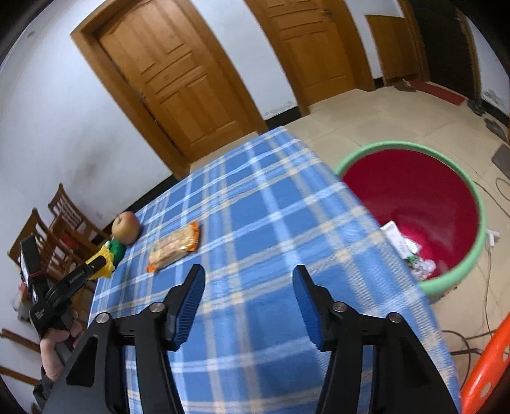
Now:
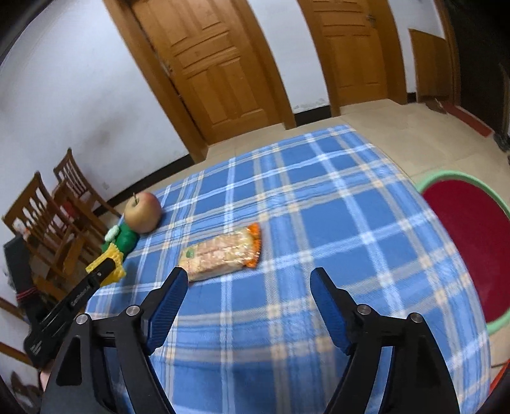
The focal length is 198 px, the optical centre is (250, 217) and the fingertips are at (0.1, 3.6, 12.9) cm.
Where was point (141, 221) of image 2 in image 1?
[125, 234]
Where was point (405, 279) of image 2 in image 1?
[305, 243]
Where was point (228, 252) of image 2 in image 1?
[177, 242]
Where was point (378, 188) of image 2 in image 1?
[292, 175]
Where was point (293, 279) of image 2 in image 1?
[219, 254]
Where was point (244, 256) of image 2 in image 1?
[187, 244]
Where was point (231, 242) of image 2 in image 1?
[179, 235]
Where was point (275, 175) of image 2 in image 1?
[218, 182]
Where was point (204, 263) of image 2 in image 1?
[163, 253]
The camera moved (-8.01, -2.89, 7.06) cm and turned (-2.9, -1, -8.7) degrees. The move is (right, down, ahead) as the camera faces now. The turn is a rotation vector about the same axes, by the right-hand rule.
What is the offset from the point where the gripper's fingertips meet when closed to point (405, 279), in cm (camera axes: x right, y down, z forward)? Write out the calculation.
In image 1: (305, 243)
Lens distortion: too large to triangulate
Depth by eye ≈ 12.7 cm
Right of the camera ≈ 13.6 cm
Down from the camera ≈ 5.4 cm
From the fingertips = (right, down, depth) - fingertips = (13.6, 5.4, 12.7) - (0.1, 3.6, 12.9) = (13.5, 1.8, -0.2) cm
Between the fingers? no
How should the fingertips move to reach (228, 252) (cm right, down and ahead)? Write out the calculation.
In image 1: (177, 242)
Lens distortion: too large to triangulate
Depth by eye ≈ 19.8 cm
Right of the camera = (x - centre x) · depth / focal length = (228 - 250) · 19.8 / 198 = -2.2 cm
Down from the camera = (y - centre y) · depth / focal length = (252 - 217) · 19.8 / 198 = 3.5 cm
From the fingertips = (right, down, depth) - fingertips = (-2.2, 3.5, 19.8) - (0.1, 3.6, 12.9) = (-2.3, -0.1, 6.9) cm
Between the fingers? no
